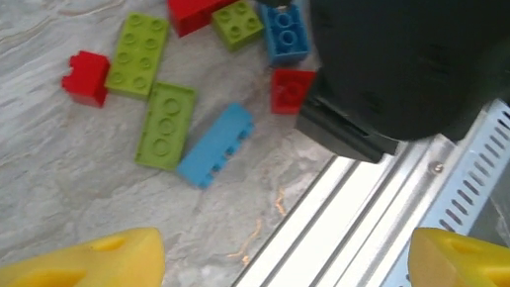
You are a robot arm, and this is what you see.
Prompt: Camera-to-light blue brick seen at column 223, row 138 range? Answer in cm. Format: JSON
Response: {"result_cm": 27.6}

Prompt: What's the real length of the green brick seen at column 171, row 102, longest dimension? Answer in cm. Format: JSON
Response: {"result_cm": 6.4}

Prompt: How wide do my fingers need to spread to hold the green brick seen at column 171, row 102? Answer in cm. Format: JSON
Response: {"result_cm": 3.2}

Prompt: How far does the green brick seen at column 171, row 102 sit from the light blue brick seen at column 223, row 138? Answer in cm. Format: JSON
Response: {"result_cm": 5.3}

